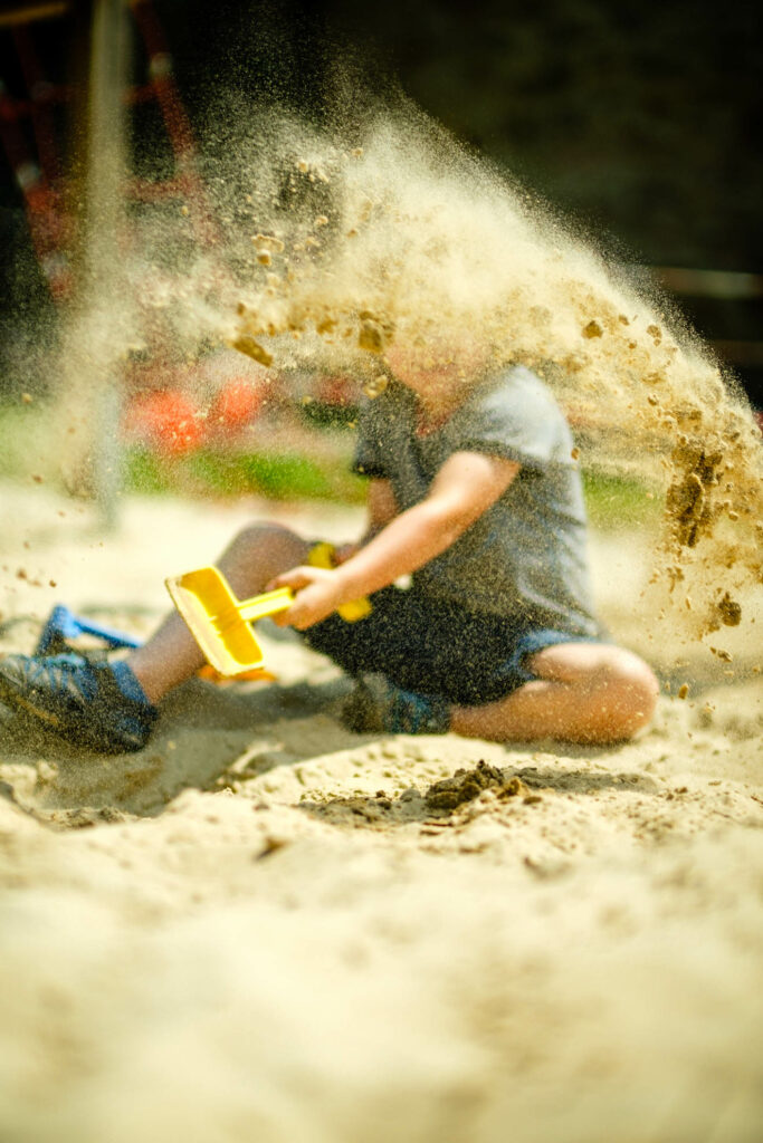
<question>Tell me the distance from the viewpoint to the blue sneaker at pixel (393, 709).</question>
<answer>1.39 m.</answer>
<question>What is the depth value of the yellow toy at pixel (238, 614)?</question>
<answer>1.26 m.</answer>
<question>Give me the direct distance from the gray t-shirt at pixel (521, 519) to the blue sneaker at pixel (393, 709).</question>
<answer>0.24 m.</answer>
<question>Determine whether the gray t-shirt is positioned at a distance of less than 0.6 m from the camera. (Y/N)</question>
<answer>N.</answer>
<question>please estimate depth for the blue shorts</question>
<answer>1.42 m.</answer>
